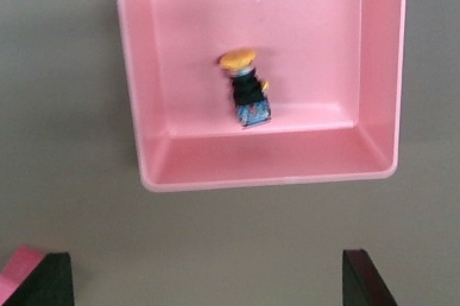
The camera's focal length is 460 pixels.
quick one: gripper goes right, does it move away from the pink tray @ x=254, y=0? Return a boolean.
Answer:
false
Does the lego minifigure @ x=245, y=89 fall outside a 200 mm radius around the gripper's fingertips? Return a boolean.
Answer:
true
In image coordinates, must the pink tray @ x=254, y=0 move up or down to reach the lego minifigure @ x=245, y=89?
Answer:
down
